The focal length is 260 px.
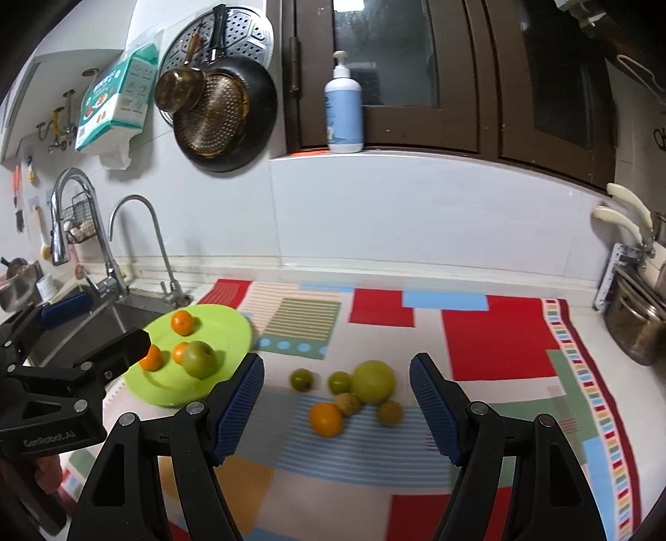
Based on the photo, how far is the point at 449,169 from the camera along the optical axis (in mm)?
349

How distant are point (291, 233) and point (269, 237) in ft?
0.152

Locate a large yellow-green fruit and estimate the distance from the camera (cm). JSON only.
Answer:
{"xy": [373, 381], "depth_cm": 25.1}

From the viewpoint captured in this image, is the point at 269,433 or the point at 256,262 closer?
the point at 269,433

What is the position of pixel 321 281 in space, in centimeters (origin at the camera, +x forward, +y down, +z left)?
(47.8, -0.9, 2.8)

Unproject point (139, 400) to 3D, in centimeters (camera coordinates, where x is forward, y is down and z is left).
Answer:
(24.4, 15.4, 26.6)

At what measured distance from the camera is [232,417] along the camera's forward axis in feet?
0.247

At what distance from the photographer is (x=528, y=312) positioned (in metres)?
0.367

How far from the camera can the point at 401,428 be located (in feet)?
0.774

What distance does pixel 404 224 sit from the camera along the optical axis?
0.412 m

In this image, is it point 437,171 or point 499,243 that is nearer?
point 437,171

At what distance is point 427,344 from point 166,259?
500 millimetres

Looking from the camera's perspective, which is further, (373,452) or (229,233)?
(229,233)

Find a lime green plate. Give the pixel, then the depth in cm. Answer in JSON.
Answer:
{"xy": [233, 328], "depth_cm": 37.2}

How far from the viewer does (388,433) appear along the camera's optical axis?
23.3cm

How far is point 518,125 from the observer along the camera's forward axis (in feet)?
1.050

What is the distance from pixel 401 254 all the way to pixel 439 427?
0.389 m

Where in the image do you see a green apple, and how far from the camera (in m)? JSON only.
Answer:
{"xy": [200, 358], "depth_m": 0.277}

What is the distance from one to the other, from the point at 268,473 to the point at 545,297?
545 millimetres

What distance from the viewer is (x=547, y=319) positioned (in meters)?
0.353
